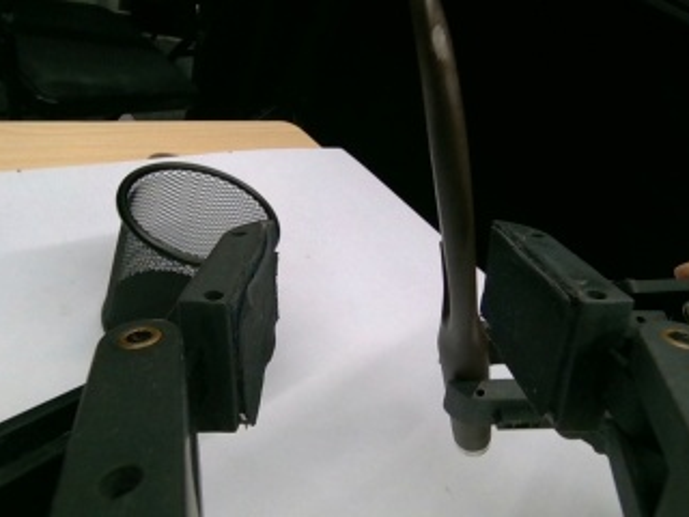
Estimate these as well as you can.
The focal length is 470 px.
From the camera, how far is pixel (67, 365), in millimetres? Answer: 268
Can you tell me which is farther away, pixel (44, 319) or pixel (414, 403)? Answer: pixel (414, 403)
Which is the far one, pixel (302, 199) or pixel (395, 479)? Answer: pixel (302, 199)
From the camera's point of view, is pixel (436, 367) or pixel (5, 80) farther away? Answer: pixel (5, 80)
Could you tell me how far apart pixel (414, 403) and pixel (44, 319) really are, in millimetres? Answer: 259
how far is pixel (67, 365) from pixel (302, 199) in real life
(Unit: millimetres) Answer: 293
